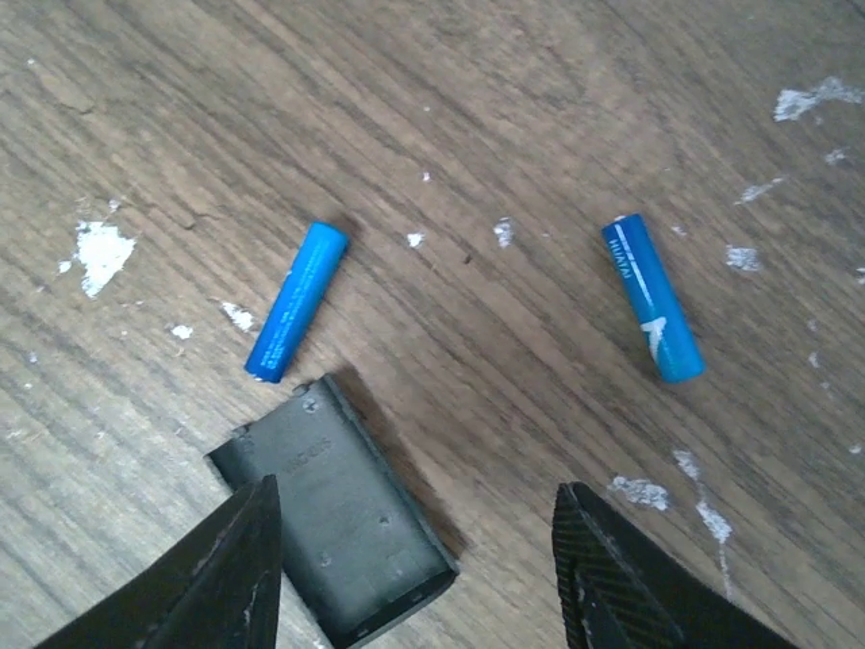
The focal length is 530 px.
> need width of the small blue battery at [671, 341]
For the small blue battery at [671, 341], the width is 1.0 centimetres.
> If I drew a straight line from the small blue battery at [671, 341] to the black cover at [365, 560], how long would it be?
Straight-line distance, the small blue battery at [671, 341] to the black cover at [365, 560]: 9.8 centimetres.
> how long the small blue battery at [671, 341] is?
The maximum extent of the small blue battery at [671, 341] is roughly 4.3 centimetres.
